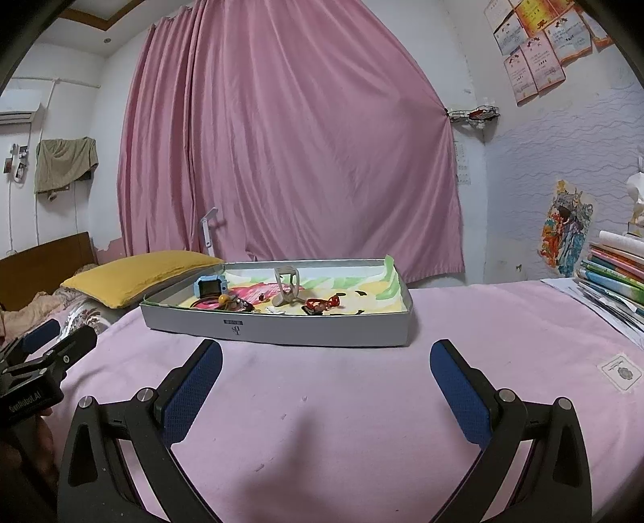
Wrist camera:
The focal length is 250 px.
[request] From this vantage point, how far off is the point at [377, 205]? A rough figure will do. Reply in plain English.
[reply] The range from the camera to the point at [377, 205] is 132 cm.
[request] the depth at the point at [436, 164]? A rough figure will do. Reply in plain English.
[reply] In camera coordinates, the point at [436, 164] has a depth of 121 cm.
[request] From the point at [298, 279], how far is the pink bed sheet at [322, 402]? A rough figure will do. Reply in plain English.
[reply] The distance of the point at [298, 279] from the pink bed sheet at [322, 402] is about 19 cm.
